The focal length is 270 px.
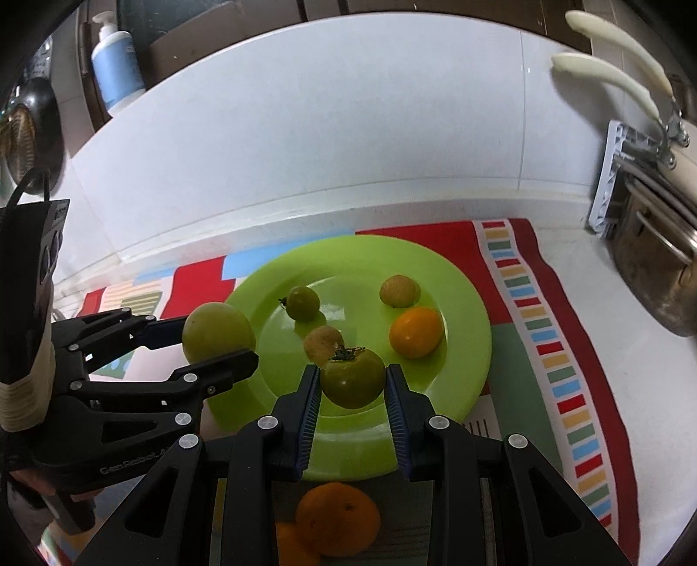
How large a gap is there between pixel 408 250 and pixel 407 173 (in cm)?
8.9

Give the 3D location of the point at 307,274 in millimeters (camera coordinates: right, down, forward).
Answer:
(-42, -24, 252)

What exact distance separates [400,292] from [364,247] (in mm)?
75

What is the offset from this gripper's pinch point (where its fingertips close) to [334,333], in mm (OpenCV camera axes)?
(-13, -13, 49)

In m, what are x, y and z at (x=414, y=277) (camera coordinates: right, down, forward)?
(0.053, -0.018, 0.223)

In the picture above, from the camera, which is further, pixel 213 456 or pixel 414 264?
pixel 414 264

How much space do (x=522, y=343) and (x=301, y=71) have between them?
0.301 m

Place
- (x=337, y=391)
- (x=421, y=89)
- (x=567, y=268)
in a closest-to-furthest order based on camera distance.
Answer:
(x=337, y=391), (x=421, y=89), (x=567, y=268)

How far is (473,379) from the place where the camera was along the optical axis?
14.6cm

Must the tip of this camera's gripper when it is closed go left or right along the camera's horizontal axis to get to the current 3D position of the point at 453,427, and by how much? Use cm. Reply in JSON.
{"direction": "right", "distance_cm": 3.0}

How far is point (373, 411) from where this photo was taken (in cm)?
15.5

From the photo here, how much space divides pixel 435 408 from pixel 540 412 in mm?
78

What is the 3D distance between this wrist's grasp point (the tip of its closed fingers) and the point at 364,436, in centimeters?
4.4

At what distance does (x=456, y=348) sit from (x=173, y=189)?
13.48 inches

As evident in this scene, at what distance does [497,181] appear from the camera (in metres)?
0.253

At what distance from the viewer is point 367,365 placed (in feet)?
0.358

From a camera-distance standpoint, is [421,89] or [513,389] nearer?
[513,389]

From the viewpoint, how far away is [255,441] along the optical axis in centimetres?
6.4

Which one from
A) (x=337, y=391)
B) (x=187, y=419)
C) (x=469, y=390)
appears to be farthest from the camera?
(x=469, y=390)

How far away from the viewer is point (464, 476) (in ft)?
0.167

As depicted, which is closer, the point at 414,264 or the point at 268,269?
the point at 414,264

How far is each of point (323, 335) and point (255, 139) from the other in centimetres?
20.7

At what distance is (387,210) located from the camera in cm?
27.0

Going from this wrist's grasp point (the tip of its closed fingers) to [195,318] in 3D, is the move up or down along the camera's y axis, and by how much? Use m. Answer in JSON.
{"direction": "up", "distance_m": 0.025}

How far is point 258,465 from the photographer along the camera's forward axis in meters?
0.055

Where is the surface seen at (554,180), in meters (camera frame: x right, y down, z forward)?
(0.253, -0.148, 0.241)

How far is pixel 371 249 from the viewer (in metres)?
0.254
